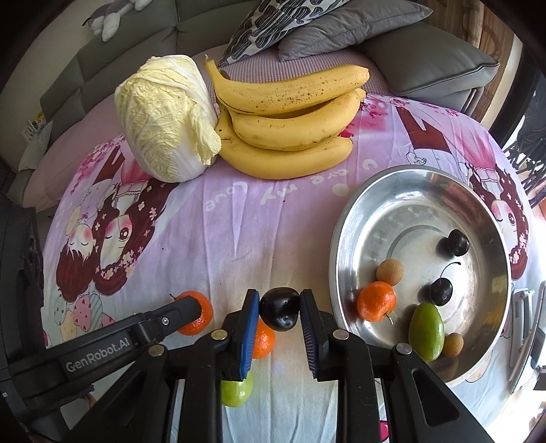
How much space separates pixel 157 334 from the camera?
100 millimetres

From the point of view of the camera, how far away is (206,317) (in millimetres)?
171

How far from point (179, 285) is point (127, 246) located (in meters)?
0.116

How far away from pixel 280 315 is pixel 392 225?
0.528 feet

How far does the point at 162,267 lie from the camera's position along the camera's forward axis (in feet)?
0.728

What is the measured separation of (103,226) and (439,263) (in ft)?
1.564

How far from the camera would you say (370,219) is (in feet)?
0.663

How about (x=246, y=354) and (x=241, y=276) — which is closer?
(x=246, y=354)

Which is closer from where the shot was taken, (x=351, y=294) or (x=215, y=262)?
(x=351, y=294)

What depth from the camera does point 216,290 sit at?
204 millimetres

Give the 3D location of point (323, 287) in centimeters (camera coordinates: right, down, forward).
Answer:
(4.4, 4.5, 19.0)

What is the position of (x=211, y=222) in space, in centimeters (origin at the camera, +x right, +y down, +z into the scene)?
(-7.4, -2.0, 23.0)

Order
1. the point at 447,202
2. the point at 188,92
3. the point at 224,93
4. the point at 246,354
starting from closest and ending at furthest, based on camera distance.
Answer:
1. the point at 246,354
2. the point at 188,92
3. the point at 224,93
4. the point at 447,202

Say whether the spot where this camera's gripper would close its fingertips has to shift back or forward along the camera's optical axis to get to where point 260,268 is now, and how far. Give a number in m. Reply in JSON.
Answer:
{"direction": "forward", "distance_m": 0.078}

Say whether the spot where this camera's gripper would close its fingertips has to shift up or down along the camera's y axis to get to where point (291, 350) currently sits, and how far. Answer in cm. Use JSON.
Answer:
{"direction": "down", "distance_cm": 6.5}

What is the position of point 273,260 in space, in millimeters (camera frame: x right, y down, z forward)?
(-4, 20, 208)

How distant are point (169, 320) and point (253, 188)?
175 mm

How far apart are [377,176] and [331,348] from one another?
0.176 m

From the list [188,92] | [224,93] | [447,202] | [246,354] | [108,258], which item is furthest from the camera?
[108,258]

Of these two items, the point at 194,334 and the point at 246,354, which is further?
the point at 194,334

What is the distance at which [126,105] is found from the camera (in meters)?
0.121

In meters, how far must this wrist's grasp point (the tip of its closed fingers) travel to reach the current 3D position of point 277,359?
0.084

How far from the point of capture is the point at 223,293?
0.664ft

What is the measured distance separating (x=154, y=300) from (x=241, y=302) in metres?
0.110

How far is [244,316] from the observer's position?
0.310ft

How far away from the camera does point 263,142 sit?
0.203m

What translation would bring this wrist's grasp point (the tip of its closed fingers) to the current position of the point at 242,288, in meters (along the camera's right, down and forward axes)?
(-0.035, 0.011, 0.073)
